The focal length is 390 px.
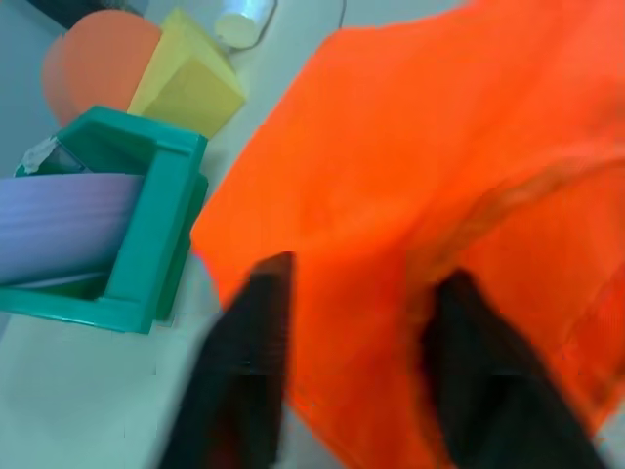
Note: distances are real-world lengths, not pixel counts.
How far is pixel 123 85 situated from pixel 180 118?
0.171 feet

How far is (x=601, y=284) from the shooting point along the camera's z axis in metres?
0.10

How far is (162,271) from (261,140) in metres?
0.10

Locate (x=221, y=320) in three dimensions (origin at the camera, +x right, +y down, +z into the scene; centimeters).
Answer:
(-1.7, 1.6, 7.3)

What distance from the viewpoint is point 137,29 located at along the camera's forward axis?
0.978ft

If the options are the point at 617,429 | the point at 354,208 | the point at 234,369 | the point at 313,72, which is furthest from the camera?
the point at 313,72

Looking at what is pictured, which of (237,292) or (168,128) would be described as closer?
(237,292)

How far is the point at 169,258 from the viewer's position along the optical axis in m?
0.23

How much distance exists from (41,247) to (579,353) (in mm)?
264

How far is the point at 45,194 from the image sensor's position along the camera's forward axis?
8.17 inches

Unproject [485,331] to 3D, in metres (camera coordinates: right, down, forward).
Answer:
(0.031, 0.017, 0.069)

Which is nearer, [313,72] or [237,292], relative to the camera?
[237,292]

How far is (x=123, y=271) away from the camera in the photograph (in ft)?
0.74

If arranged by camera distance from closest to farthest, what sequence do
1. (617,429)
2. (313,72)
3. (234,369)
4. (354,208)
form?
(234,369) → (617,429) → (354,208) → (313,72)

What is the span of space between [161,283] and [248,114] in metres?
0.14

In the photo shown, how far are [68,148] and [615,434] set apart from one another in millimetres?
325

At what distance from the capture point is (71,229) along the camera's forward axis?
23.1 centimetres

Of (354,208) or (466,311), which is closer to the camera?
(466,311)

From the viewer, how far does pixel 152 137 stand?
0.24 metres

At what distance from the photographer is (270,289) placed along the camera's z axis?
0.254 feet

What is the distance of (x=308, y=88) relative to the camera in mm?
211

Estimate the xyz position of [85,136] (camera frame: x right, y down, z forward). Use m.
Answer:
(-0.151, -0.067, 0.254)

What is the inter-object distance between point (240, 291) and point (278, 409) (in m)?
0.02
